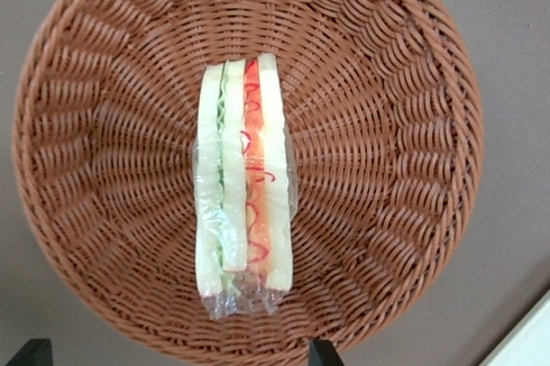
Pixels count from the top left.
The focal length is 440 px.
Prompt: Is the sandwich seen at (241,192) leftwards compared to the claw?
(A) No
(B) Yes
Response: A

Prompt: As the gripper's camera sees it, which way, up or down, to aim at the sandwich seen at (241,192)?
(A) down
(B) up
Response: B

